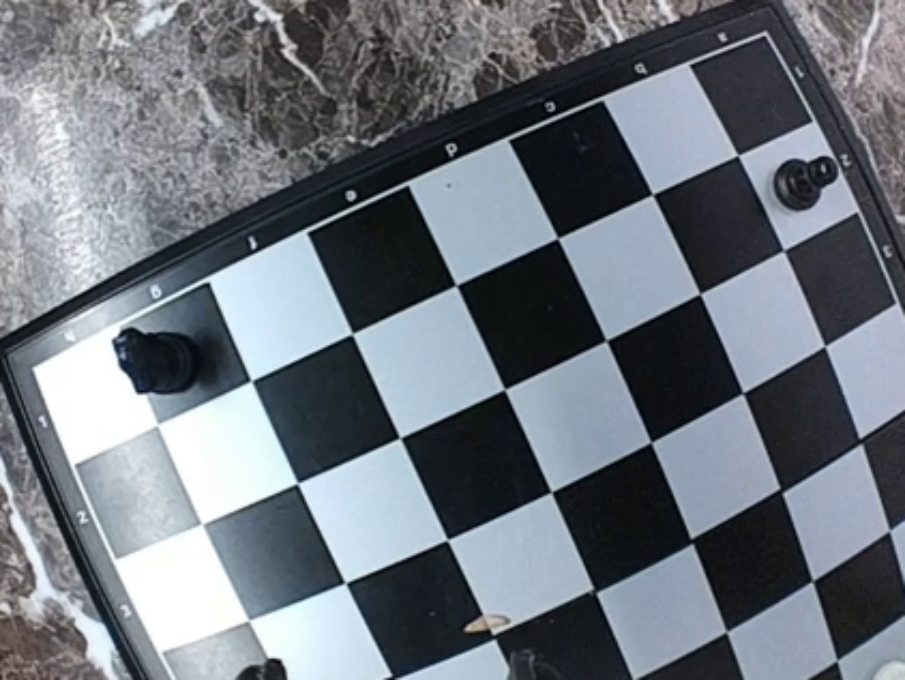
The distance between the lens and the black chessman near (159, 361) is nineteen centimetres.
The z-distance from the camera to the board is twenty centimetres.
